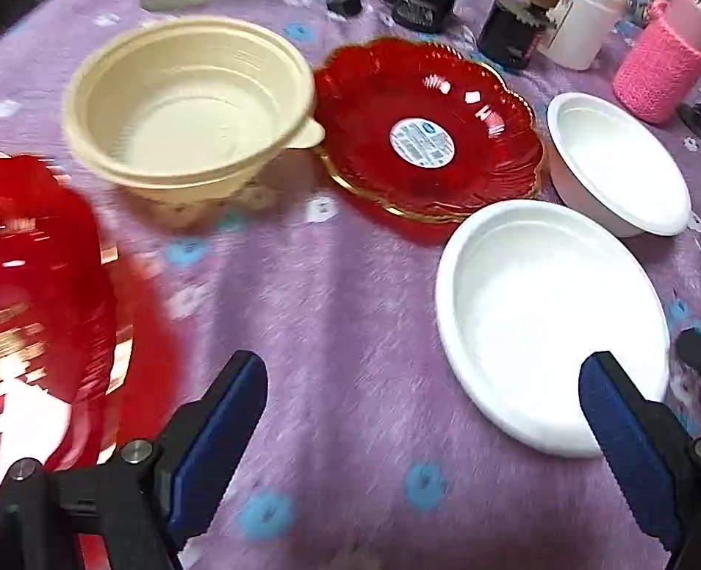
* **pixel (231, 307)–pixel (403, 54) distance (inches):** 8.6
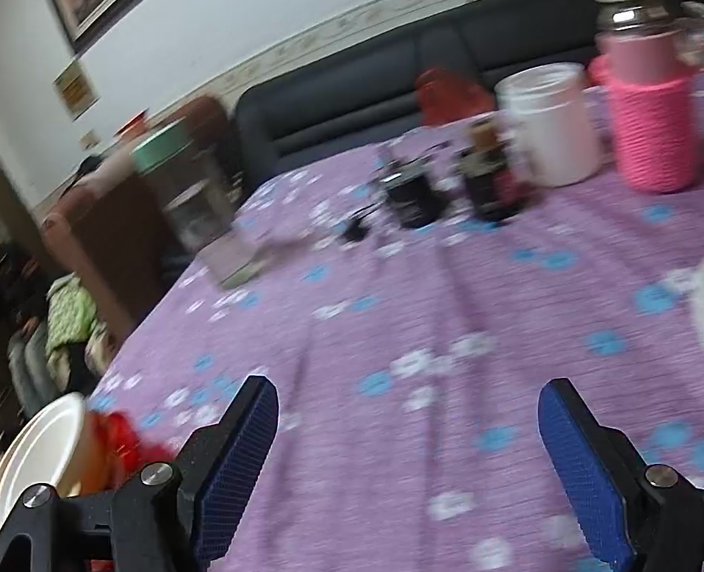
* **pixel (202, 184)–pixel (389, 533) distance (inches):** 16.5
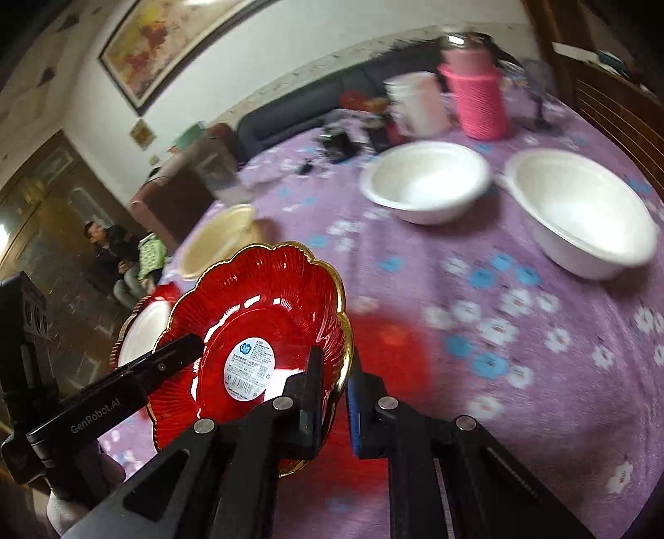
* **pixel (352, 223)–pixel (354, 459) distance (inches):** 9.5
